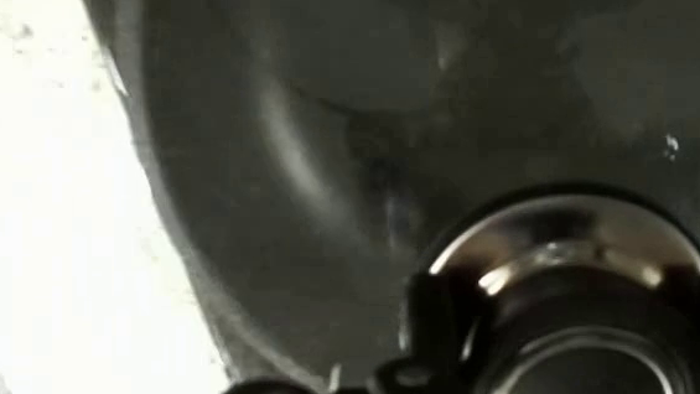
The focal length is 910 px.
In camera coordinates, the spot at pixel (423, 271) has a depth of 6 in.
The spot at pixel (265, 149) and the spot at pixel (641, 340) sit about 5 in from each other.
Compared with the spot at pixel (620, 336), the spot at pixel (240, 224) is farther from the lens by 4 in.
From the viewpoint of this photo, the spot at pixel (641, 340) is 6 in away.
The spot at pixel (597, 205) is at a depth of 7 in.
